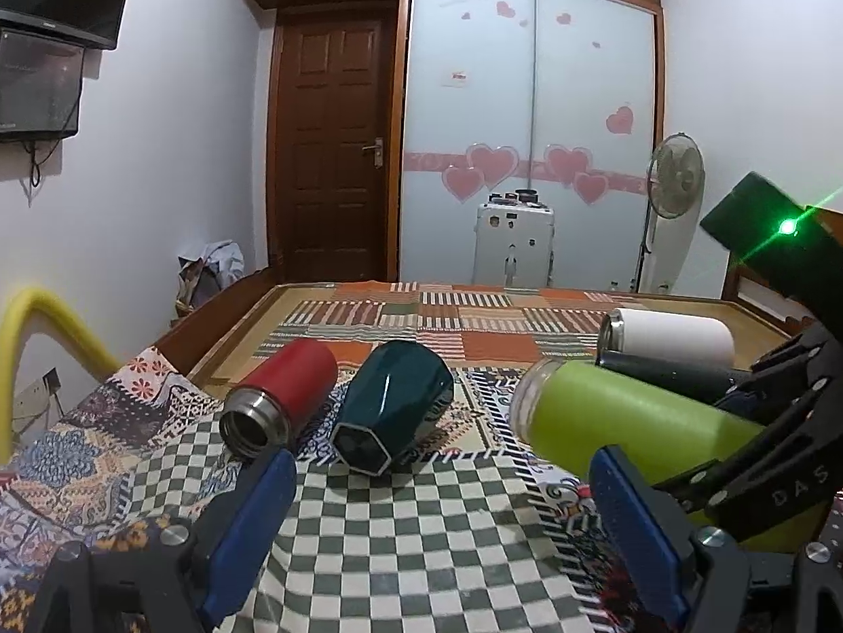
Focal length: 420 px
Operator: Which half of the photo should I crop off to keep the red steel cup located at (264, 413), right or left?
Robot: Right.
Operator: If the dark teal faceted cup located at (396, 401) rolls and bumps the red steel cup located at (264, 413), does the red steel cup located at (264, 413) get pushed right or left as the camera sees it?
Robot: Left.
